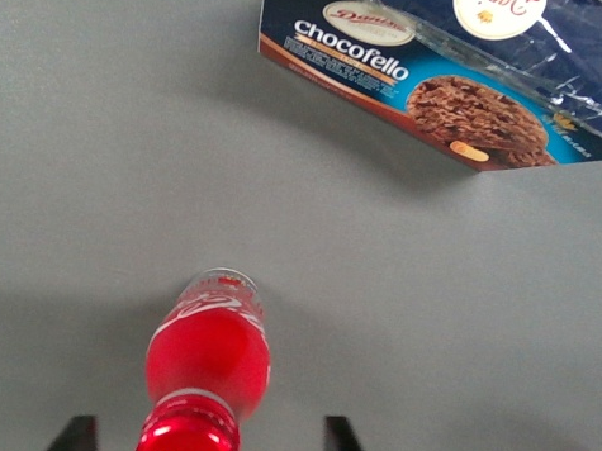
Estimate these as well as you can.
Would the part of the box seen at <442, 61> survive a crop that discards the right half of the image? no
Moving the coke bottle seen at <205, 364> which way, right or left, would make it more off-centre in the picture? left
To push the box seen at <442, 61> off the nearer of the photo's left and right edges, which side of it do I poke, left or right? left
